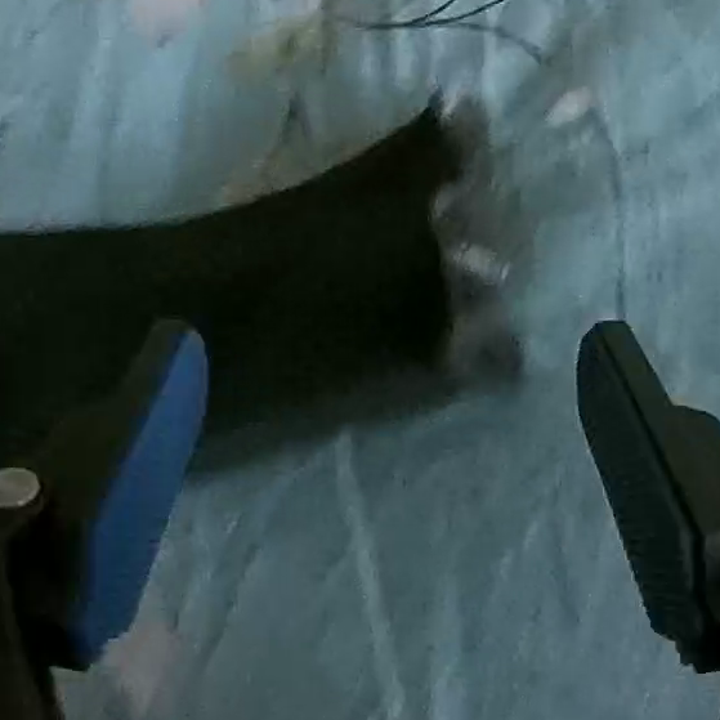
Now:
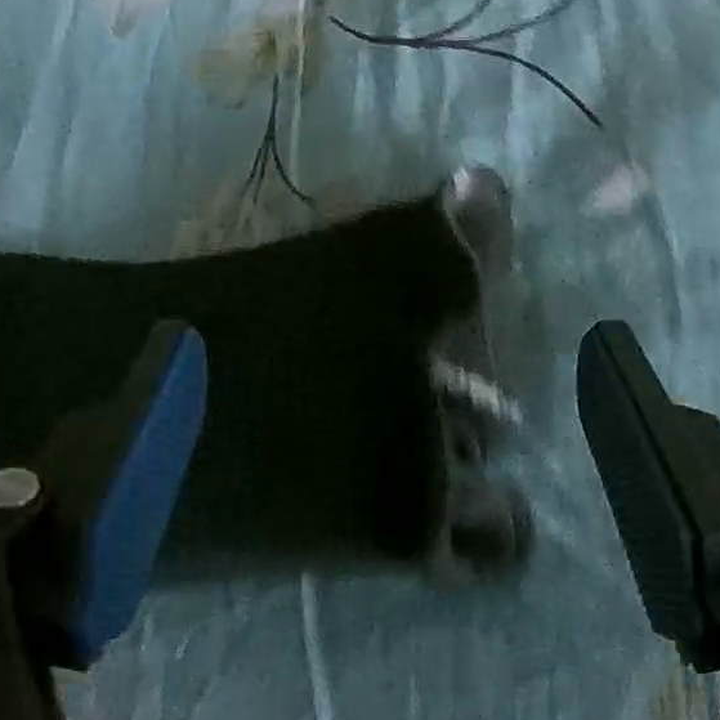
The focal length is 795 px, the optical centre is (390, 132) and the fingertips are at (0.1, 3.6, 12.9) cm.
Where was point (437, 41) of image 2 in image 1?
[425, 22]
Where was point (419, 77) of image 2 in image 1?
[412, 50]
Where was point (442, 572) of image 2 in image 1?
[455, 402]
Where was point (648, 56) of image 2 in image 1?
[586, 13]
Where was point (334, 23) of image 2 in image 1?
[342, 20]
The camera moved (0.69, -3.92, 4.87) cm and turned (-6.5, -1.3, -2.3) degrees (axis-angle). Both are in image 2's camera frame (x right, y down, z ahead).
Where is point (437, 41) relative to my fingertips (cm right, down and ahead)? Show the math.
In image 1: (425, 22)
Lens distortion: small
Without the rotation = (425, 22) rotated by (6.5, 1.3, 2.3) degrees = (450, -70)
Parallax in y = -70 - 41 = -111 px
Pixels from centre = -70 - 132 = -202 px
Depth = (focal length · move down - pixels from centre · move ahead) / parallax = (795 · (-3.92) - (-202) · 4.87) / (-111) = (-3116.4 - (-983.74)) / (-111) = -2132.66 / (-111) = 19.2 cm
Right of the camera = (x - centre x) · depth / focal length = (437 - 390) · 19.2 / 795 = 1.1 cm
Down from the camera = (y - centre y) · depth / focal length = (41 - 132) · 19.2 / 795 = -2.2 cm
From the fingertips = (right, down, depth) - fingertips = (1.1, -2.2, 19.2) - (0.1, 3.6, 12.9) = (1.0, -5.8, 6.3) cm
Would closing now pinch that exact spot? no
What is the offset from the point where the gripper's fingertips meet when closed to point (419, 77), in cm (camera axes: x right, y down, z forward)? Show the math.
In image 1: (412, 50)
Lens distortion: small
Without the rotation = (412, 50) rotated by (6.5, 1.3, 2.3) degrees = (436, -41)
Parallax in y = -41 - 77 = -118 px
Pixels from centre = -41 - 132 = -173 px
Depth = (focal length · move down - pixels from centre · move ahead) / parallax = (795 · (-3.92) - (-173) · 4.87) / (-118) = (-3116.4 - (-842.51)) / (-118) = -2273.89 / (-118) = 19.3 cm
Right of the camera = (x - centre x) · depth / focal length = (419 - 390) · 19.3 / 795 = 0.7 cm
Down from the camera = (y - centre y) · depth / focal length = (77 - 132) · 19.3 / 795 = -1.3 cm
From the fingertips = (right, down, depth) - fingertips = (0.7, -1.3, 19.3) - (0.1, 3.6, 12.9) = (0.6, -4.9, 6.4) cm
Would closing now pinch that exact spot? no
